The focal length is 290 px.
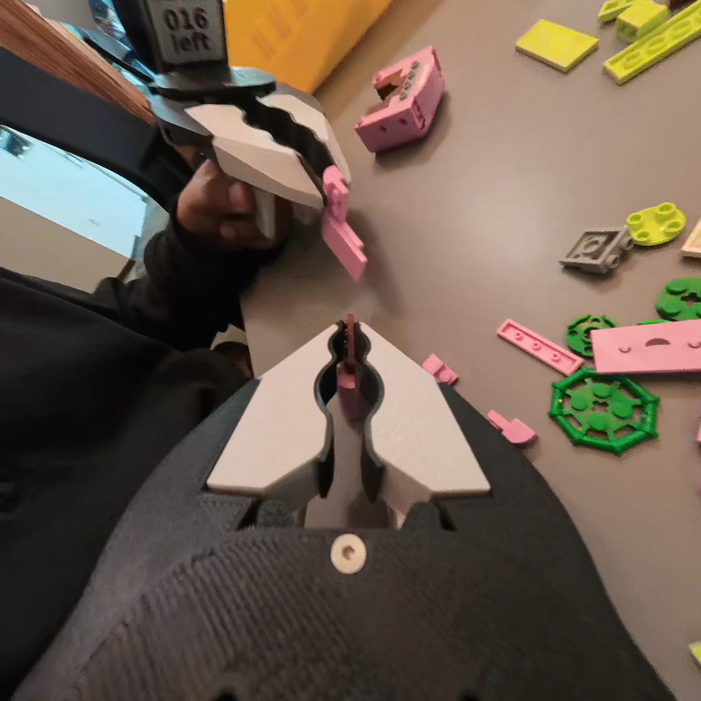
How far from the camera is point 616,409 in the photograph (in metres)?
0.097

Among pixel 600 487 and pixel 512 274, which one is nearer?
pixel 600 487

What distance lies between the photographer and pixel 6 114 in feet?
2.399

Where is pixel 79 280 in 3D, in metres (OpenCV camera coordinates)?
(-2.853, -0.740, 3.095)

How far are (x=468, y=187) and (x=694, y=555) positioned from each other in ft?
0.572

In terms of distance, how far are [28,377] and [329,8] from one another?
0.397 metres

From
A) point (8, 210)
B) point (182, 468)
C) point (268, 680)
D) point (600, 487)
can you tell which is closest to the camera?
point (268, 680)

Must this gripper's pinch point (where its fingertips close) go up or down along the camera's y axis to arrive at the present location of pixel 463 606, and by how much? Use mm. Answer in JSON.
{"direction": "down", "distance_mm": 53}

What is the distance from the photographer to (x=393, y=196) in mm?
201

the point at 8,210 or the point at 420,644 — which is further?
the point at 8,210

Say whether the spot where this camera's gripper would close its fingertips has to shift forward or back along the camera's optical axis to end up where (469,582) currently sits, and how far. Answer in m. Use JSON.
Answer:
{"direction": "back", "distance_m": 0.106}

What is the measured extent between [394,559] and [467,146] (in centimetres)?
21.3

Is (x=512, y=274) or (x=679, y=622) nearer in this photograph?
(x=679, y=622)

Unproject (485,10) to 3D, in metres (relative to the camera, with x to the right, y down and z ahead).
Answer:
(0.095, -0.239, 0.207)

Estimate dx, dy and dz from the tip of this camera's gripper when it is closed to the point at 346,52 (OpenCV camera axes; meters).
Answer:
(-0.004, -0.298, 0.156)

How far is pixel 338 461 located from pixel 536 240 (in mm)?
146

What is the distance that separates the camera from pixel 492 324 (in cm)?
13.5

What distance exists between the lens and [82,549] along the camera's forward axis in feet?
0.472

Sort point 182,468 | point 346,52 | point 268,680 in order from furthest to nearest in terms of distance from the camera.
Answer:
point 346,52, point 182,468, point 268,680

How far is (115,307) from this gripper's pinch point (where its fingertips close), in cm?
29.4

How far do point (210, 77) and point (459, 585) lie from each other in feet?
0.878

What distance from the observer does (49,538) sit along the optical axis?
142 millimetres

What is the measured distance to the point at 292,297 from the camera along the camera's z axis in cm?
23.3

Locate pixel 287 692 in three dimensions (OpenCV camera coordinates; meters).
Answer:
(-0.008, 0.043, 0.037)

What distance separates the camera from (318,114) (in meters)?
0.163

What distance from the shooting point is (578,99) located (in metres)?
0.145

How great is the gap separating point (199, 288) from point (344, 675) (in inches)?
11.27
